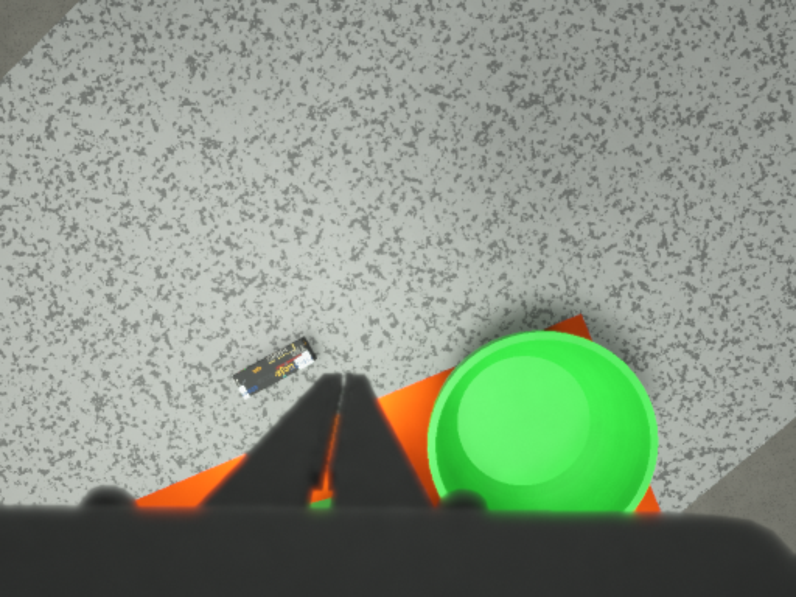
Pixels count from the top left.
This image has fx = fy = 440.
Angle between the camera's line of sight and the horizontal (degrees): 86
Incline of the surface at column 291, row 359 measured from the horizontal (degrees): 0
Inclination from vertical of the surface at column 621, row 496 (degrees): 8
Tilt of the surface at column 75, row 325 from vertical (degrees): 90
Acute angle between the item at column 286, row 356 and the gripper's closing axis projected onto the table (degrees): 30
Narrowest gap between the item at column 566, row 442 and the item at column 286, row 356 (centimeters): 9.1
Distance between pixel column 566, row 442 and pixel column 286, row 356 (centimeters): 21.5
